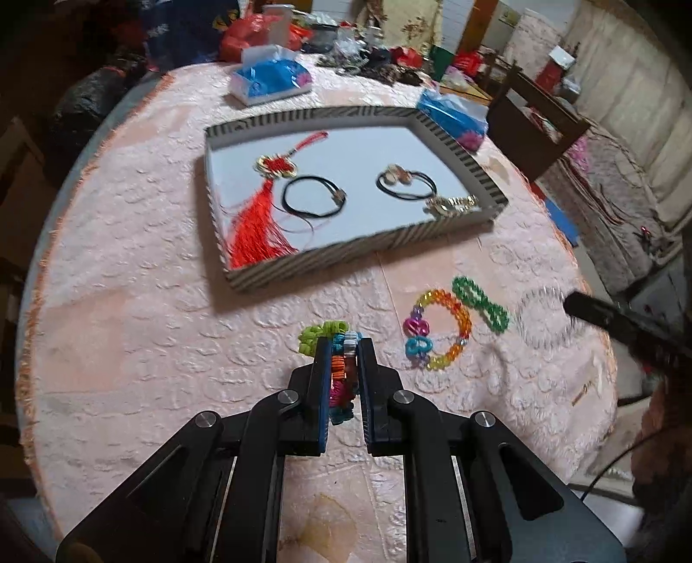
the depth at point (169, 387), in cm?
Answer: 16.6 cm
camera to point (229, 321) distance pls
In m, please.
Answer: 0.201 m
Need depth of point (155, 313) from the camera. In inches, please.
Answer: 7.5 in
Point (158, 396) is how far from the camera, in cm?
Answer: 16.1 cm
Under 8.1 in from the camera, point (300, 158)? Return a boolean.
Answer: False
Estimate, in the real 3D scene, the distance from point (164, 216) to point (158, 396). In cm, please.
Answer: 18.6 cm
